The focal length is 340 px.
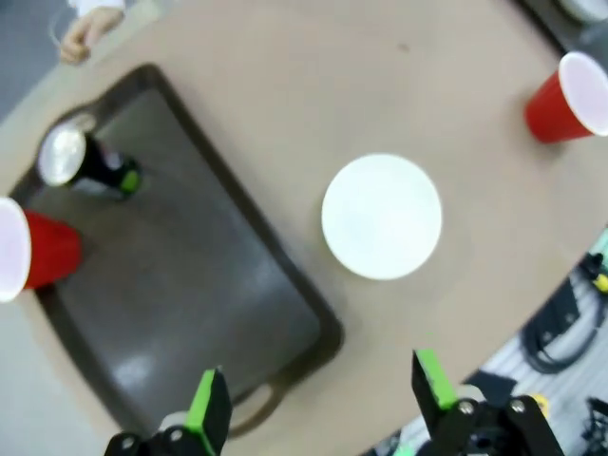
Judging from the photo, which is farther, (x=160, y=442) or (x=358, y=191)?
(x=358, y=191)

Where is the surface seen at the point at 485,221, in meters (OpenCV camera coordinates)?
(0.196, -0.014, 0.320)

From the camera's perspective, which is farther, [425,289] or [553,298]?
[553,298]

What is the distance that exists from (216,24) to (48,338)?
428 mm

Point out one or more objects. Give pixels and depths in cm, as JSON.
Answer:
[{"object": "can", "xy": [86, 161], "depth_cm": 25.3}, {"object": "cup", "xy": [28, 251], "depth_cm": 24.9}]

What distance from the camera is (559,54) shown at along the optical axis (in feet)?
1.009

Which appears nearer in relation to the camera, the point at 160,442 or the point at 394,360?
the point at 160,442

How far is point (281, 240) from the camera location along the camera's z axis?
332mm

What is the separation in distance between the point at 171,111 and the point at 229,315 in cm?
22.0

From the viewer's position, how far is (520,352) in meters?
0.474

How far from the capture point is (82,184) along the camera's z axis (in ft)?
0.887

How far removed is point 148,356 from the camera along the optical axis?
0.339 metres

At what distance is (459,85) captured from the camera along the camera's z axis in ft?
1.046

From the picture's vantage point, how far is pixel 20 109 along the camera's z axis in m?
0.336

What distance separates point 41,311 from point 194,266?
0.724ft

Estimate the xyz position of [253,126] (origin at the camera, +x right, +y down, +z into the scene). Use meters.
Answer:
(-0.044, -0.110, 0.335)

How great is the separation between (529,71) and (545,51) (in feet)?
0.175

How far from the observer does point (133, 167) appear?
32.9 cm
